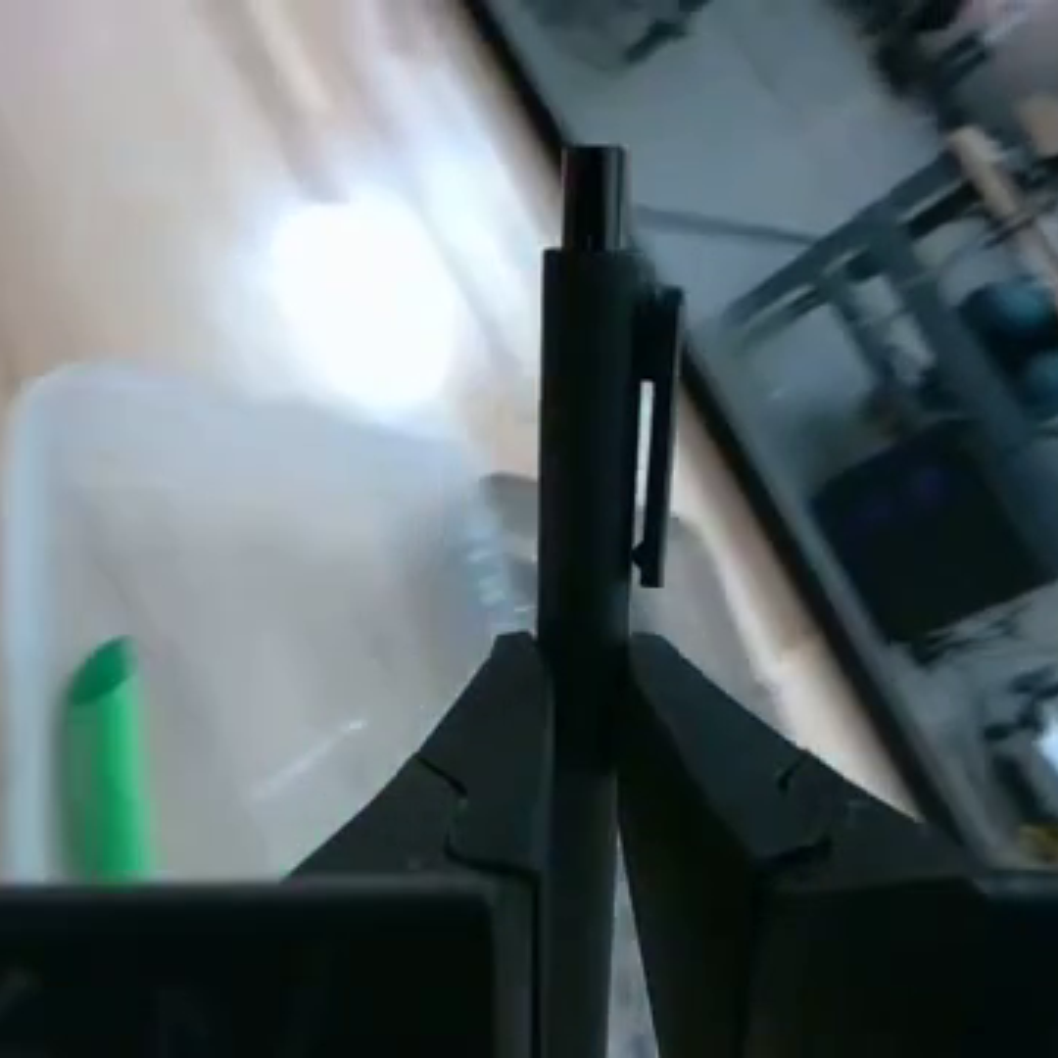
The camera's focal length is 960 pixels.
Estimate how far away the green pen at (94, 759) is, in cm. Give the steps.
True size ≈ 1.8 cm
Edges: (63, 759), (145, 759)
Apparent size = 145 - 63 = 82 px
Depth = focal length × true size / apparent size = 960 × 1.8 / 82 = 21.1 cm
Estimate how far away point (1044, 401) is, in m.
2.797
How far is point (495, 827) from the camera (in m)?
0.064
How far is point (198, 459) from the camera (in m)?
0.271
